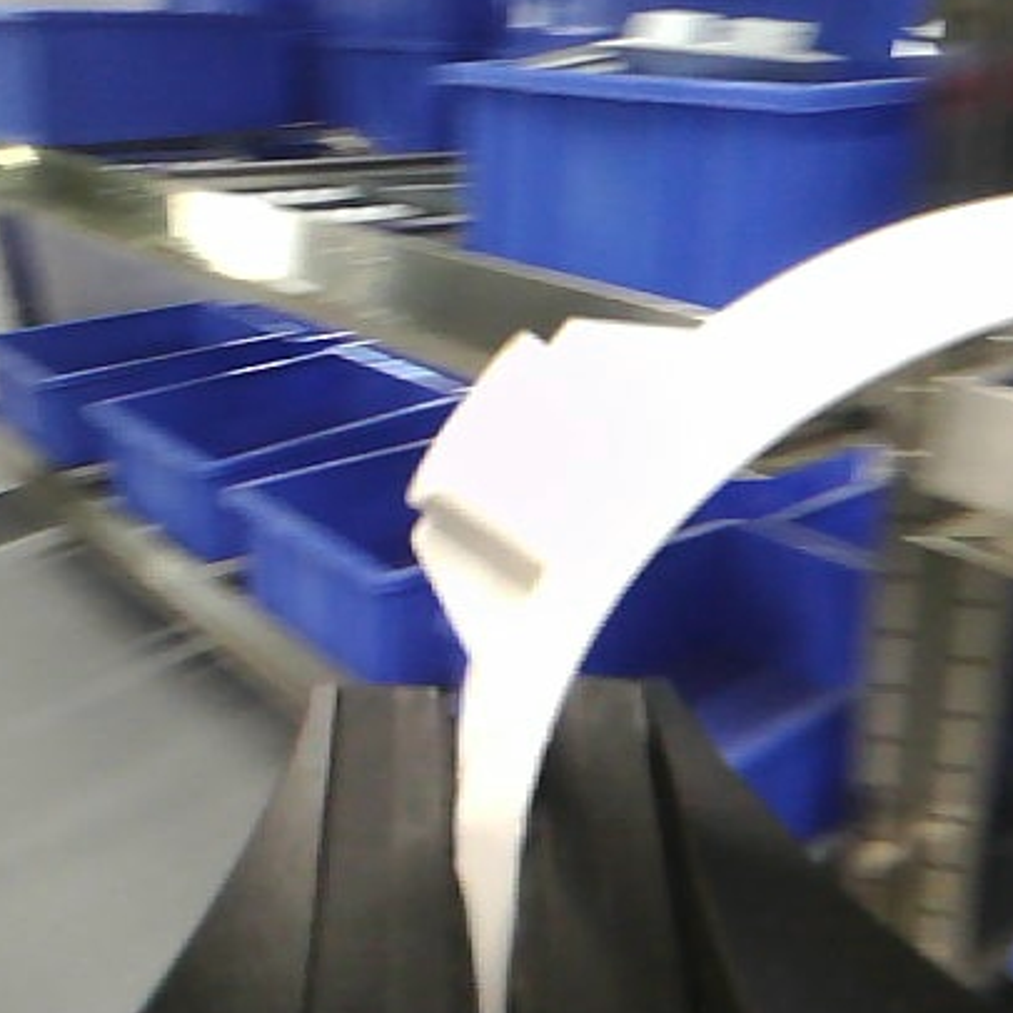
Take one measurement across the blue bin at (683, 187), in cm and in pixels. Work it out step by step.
Actual size: about 35.1 cm
Edges: (468, 179), (922, 196)
Apparent size = sqrt((922 - 468)^2 + (196 - 179)^2) = 454 px
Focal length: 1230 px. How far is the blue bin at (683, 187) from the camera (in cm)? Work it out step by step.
Distance from the camera = focal length * actual size / apparent size = 1230 * 35.1 / 454 = 95.1 cm
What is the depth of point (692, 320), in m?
0.789
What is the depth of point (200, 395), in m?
2.115
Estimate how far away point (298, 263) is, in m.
1.043
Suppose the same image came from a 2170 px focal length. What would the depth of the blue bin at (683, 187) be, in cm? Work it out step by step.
Distance from the camera = focal length * actual size / apparent size = 2170 * 35.1 / 454 = 167.8 cm
